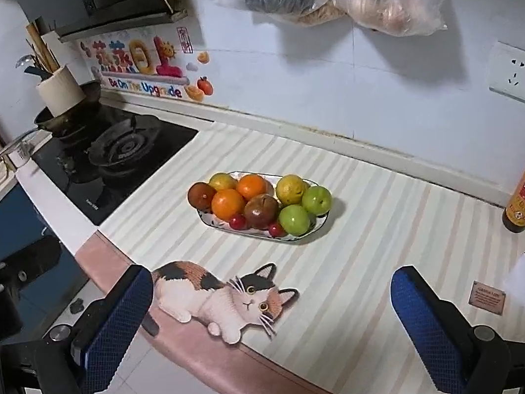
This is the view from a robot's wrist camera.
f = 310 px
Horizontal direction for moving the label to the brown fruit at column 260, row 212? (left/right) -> left
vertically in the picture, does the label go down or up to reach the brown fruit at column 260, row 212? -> up
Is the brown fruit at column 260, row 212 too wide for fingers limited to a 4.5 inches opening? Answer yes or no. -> No
